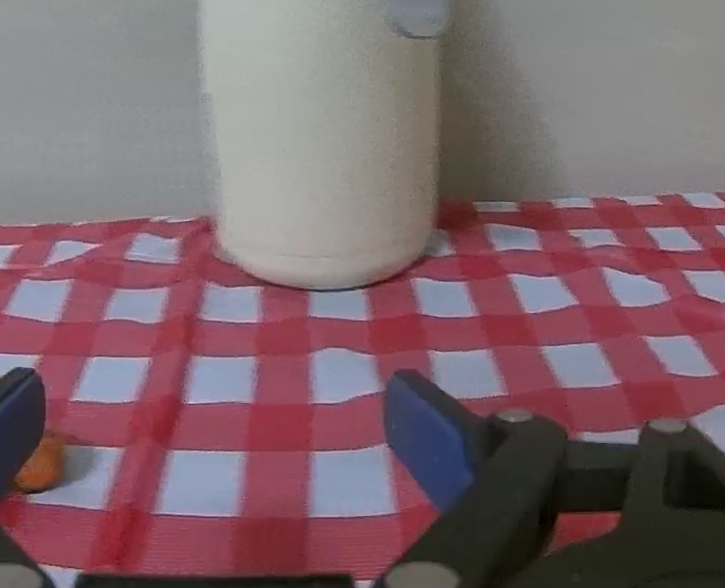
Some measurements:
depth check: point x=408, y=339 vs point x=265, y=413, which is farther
point x=408, y=339
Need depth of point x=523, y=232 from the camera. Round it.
43 centimeters
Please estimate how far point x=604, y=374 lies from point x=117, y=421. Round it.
22 centimeters
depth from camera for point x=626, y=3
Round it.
44 centimeters
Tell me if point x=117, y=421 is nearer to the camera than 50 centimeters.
yes
